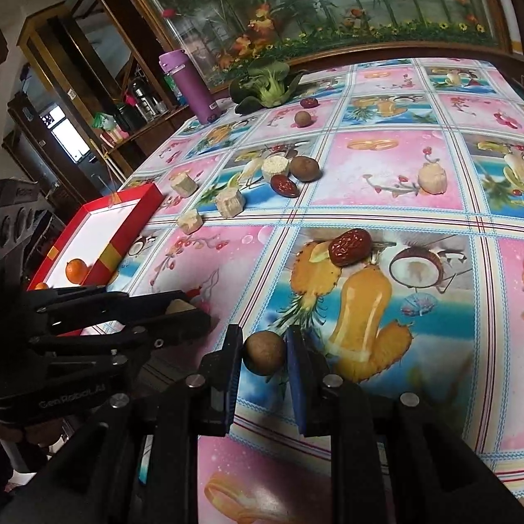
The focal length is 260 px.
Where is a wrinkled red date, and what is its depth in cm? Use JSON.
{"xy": [352, 246], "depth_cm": 13.9}
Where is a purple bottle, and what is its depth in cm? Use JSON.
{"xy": [175, 63], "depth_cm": 41.6}
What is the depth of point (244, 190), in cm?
25.2
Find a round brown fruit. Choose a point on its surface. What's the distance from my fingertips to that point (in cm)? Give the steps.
Where the fingertips would meet: at (265, 336), depth ≈ 12.9 cm
Round brown fruit: at (265, 351), depth ≈ 11.0 cm
Forward = object depth − fingertip depth = 11.0 − 12.9 = -1.9 cm
Right of the fingertips ≈ 0.0 cm
Down from the fingertips ≈ 0.2 cm
Total distance = √(forward² + right² + down²) = √((-1.9)² + 0.0² + 0.2²) = 1.9 cm
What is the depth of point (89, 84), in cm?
134.2
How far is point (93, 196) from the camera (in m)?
3.044
